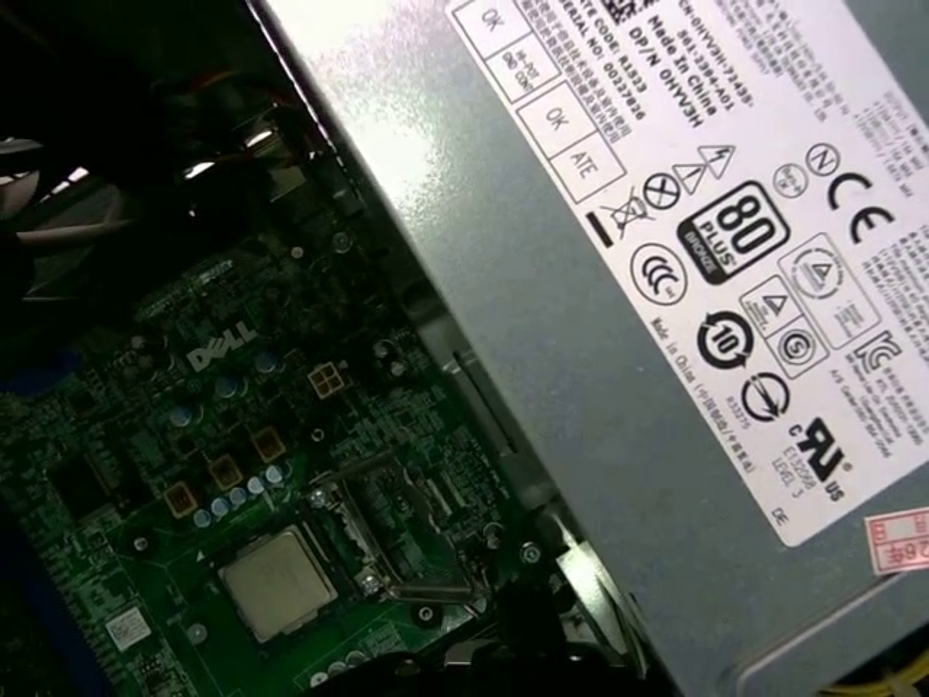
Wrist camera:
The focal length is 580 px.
Q1. Does the cpu fit in 0.015 m of space side to side? (Y/N)
A1. N.

Q2. closest to cam between the power supply and the cpu?
A2. The power supply is closer.

